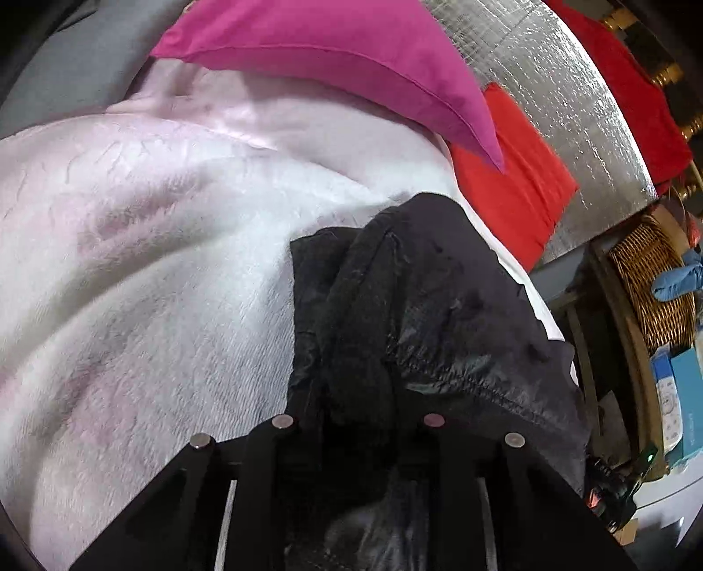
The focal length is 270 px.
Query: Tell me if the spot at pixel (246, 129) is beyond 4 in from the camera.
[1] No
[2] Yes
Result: [2]
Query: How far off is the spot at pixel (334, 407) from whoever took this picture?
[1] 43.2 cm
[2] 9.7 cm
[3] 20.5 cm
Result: [2]
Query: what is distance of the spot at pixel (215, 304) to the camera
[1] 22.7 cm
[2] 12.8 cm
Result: [2]
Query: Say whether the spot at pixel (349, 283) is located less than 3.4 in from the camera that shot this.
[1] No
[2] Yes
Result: [1]
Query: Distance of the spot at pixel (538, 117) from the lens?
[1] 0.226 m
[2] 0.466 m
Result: [2]
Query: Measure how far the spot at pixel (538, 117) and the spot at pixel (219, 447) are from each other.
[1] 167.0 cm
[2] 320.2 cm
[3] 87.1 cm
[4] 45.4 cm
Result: [3]
